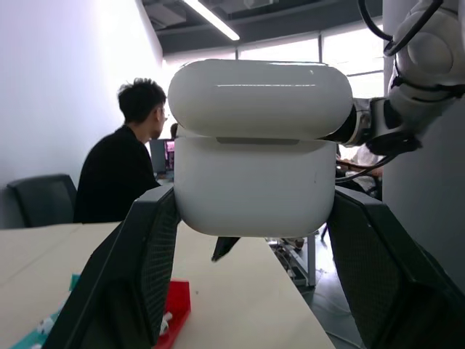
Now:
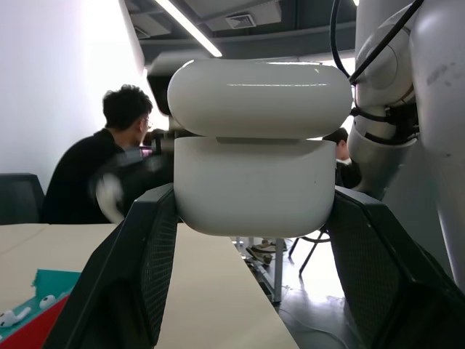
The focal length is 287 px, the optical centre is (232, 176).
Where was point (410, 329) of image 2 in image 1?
on the gripper
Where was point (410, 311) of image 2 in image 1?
on the gripper
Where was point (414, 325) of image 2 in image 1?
on the gripper
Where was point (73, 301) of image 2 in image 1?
on the gripper
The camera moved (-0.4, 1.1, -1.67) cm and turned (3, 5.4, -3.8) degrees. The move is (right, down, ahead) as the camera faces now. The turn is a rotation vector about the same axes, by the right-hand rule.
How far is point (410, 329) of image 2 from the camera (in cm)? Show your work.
Match in image 1: it moves with the camera, so can't triangulate
Estimated depth ≈ 6.1 cm
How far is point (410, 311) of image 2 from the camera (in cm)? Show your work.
Match in image 1: it moves with the camera, so can't triangulate
Estimated depth ≈ 5.9 cm
